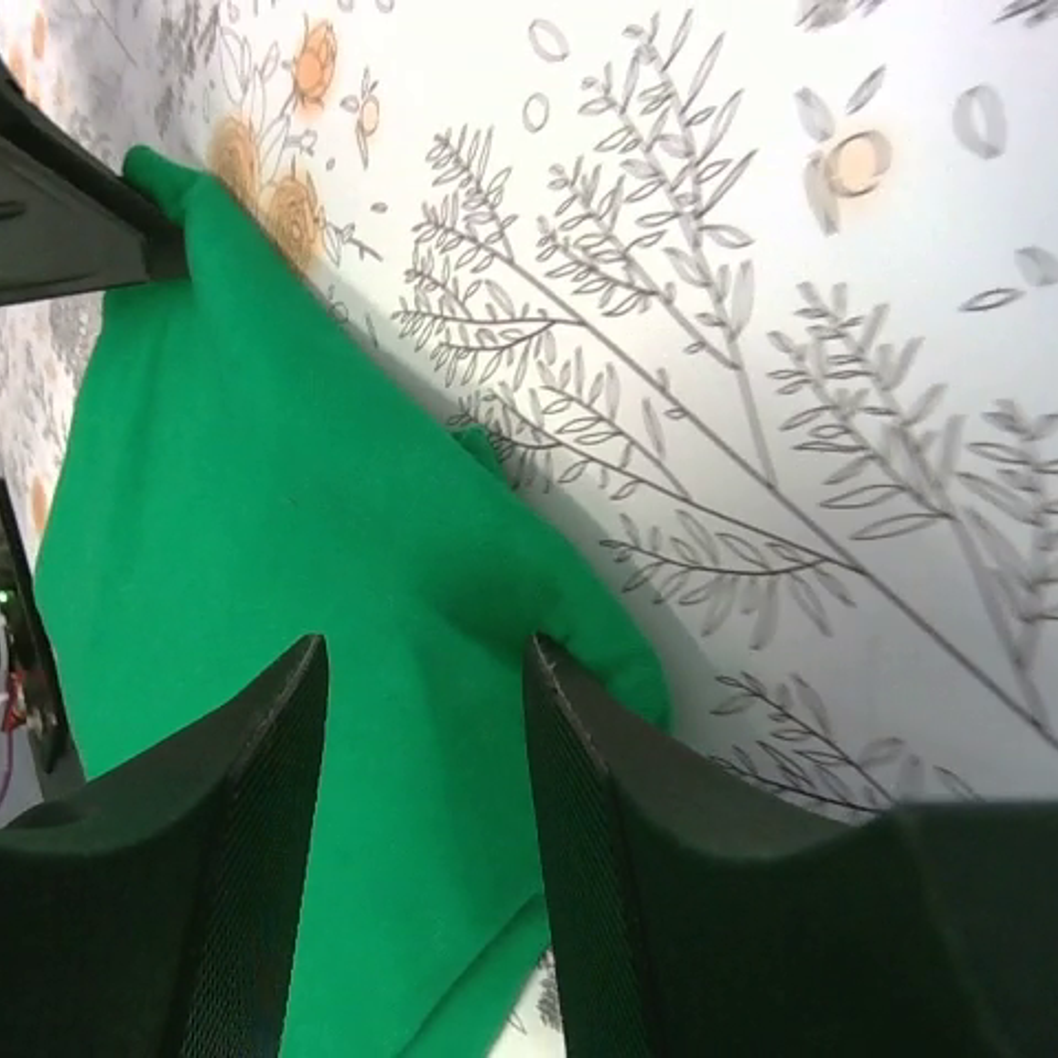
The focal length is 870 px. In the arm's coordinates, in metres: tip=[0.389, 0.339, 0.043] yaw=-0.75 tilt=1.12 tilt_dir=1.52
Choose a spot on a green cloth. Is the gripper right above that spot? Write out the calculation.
Green cloth: at (258, 494)
Going straight down, the gripper lands at: (483, 639)
Gap right in the picture: about -0.077 m
Gap up in the picture: about 0.023 m
Picture right, in the arm's axes = (cos(yaw), sin(yaw)) = (cos(-0.75), sin(-0.75)) = (0.732, -0.682)
Picture up, in the arm's axes = (-sin(yaw), cos(yaw)) = (0.682, 0.732)
Move = gap right * picture right + gap up * picture up = -0.077 * (0.732, -0.682) + 0.023 * (0.682, 0.732) = (-0.041, 0.069) m
Target = tip + move = (0.389, 0.339) + (-0.041, 0.069) = (0.348, 0.408) m
Length of the move = sqrt((-0.041)^2 + 0.069^2) = 0.080 m
Lined up (within 0.02 m)? 0.080 >= 0.02, so no
